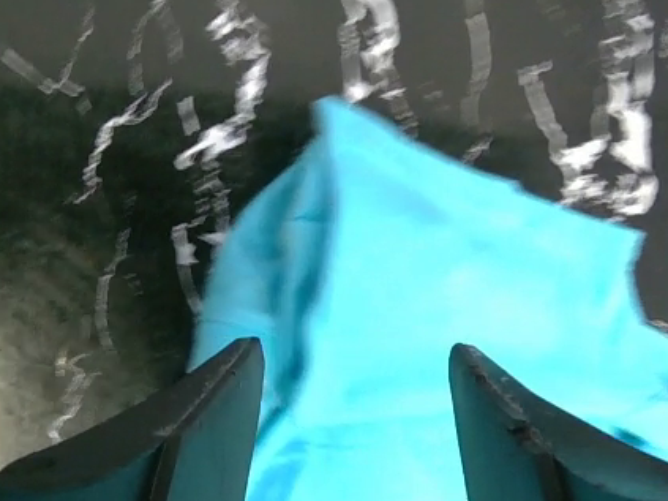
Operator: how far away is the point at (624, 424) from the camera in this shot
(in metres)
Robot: 0.261
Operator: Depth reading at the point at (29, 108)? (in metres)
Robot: 0.198
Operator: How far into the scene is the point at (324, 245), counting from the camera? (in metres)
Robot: 0.195
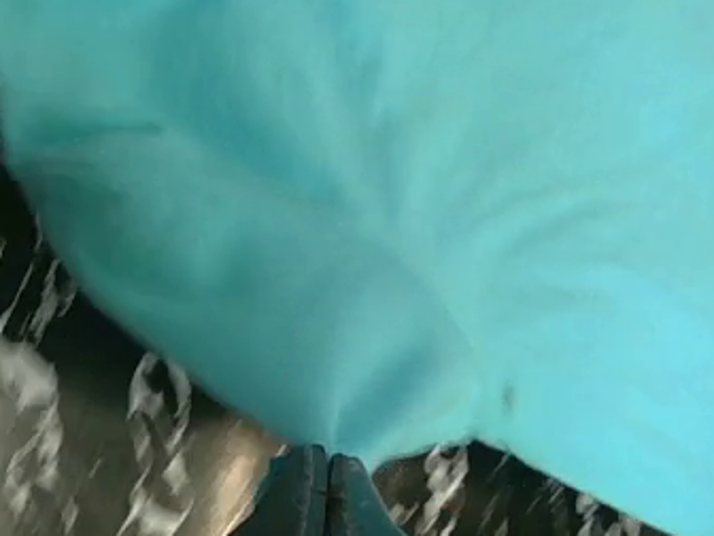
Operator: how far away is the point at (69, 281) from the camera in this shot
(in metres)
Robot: 0.301
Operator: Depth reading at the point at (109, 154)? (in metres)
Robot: 0.285
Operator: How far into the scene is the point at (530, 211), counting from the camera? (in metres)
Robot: 0.416
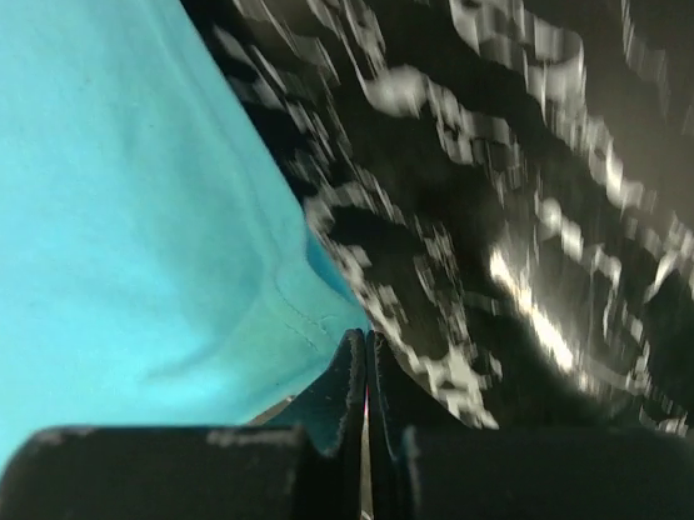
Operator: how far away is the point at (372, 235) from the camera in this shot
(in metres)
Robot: 0.262
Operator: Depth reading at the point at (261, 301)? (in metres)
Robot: 0.255
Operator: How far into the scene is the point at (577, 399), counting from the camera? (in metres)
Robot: 0.250
